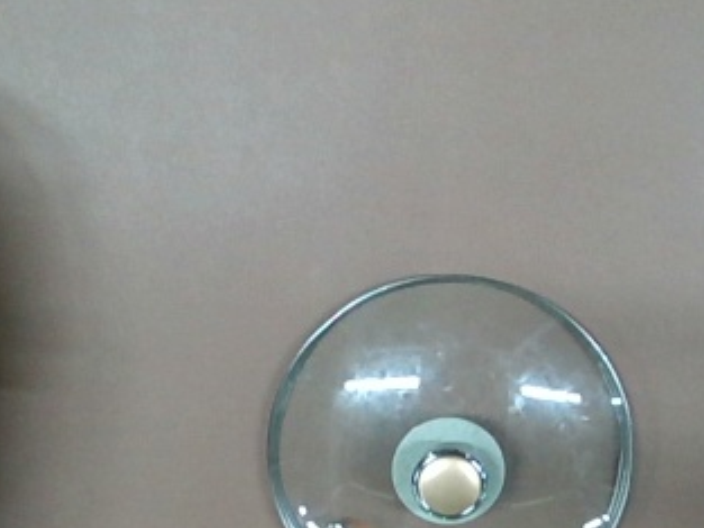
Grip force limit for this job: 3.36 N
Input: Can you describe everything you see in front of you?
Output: A round, clear glass lid with a metal rim lies towards the bottom right, partly cut off by the edge of the view. It has a pale green base in the middle topped by a shiny gold-toned knob, and bright lights reflect off the glass. The rest is a plain brownish-grey surface, with a dark shadowy area at the left edge.
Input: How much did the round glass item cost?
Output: Can't tell from the photo.
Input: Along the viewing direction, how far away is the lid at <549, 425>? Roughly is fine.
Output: around 56 centimeters
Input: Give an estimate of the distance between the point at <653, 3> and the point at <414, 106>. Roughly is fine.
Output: around 16 centimeters
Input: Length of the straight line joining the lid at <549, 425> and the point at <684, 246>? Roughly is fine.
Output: around 14 centimeters
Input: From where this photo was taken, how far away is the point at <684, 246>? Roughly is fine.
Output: around 55 centimeters
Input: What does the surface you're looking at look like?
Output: Plain, flat and brownish-grey.
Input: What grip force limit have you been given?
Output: 3.36 N
